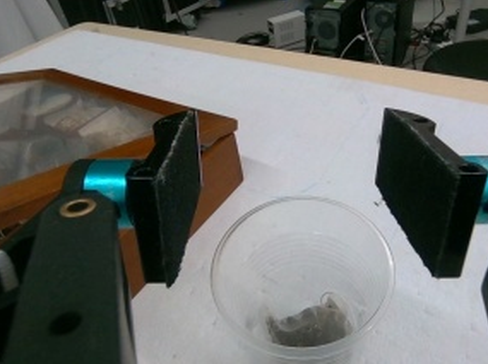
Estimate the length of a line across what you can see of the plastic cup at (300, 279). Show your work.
True span ~ 6.7 cm
Edge pixels: (211, 277), (392, 282)
Span in pixels = sqrt((392 - 211)**2 + (282 - 277)**2) = 181 px
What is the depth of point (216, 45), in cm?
58.2
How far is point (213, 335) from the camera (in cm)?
22.0
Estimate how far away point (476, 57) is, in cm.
88.8
